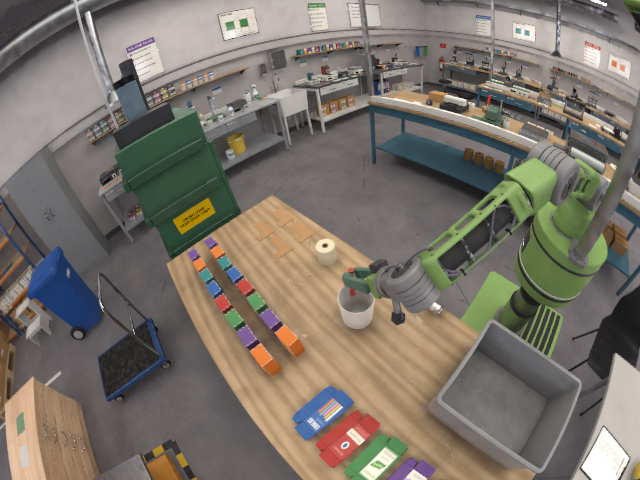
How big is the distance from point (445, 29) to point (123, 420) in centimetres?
988.7

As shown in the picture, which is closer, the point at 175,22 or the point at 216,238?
the point at 216,238

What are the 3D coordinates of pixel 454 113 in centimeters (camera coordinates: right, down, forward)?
(129.3, -121.6, 205.6)

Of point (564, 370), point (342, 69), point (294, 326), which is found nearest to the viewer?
point (564, 370)

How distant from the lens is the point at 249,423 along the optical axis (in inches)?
53.42

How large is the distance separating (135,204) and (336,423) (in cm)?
402.6

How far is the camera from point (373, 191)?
2903 mm

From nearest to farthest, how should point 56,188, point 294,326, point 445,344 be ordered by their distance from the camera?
point 445,344, point 294,326, point 56,188

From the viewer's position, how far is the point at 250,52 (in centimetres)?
329.4

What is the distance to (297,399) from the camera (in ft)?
2.339

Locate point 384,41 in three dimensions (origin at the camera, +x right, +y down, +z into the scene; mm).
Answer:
(1576, -4851, 4902)

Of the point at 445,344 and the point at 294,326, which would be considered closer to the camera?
the point at 445,344

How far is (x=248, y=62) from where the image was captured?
3422 mm

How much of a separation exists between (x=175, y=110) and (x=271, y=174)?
2.191m

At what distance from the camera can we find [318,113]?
4.349 meters

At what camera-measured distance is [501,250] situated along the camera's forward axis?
2017 mm

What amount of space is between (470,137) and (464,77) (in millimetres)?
5912

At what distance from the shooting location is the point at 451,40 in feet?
17.041

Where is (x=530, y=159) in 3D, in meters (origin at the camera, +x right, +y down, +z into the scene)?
(0.408, -0.156, 0.369)

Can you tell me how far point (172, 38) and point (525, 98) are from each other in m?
5.479

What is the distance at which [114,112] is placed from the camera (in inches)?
97.25

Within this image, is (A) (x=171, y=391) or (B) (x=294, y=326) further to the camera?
(A) (x=171, y=391)

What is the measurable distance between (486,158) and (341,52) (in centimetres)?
381.7
